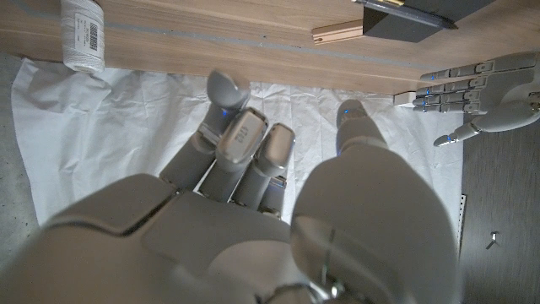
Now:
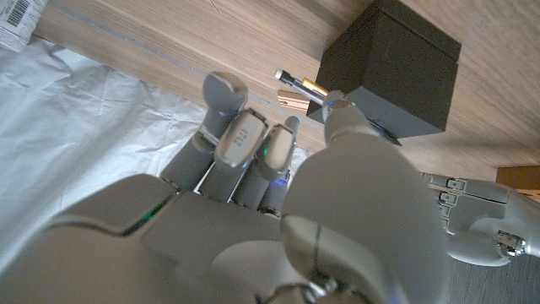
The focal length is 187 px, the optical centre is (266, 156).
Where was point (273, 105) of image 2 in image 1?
[305, 48]
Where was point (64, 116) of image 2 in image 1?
[122, 127]
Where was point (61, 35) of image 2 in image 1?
hidden
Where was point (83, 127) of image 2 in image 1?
[139, 131]
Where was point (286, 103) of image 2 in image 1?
[322, 40]
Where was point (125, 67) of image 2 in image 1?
[156, 64]
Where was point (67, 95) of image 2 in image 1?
[116, 108]
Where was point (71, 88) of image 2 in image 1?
[117, 101]
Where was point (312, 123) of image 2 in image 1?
[343, 54]
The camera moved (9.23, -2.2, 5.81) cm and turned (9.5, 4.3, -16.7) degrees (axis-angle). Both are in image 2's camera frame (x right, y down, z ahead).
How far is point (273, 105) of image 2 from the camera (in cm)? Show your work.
Same point in image 1: (305, 48)
Lens distortion: small, but non-square pixels can throw off triangulation
Estimated depth ≈ 42.4 cm
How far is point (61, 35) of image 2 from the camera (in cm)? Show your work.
Same point in image 1: hidden, so can't triangulate
Estimated depth ≈ 44.4 cm
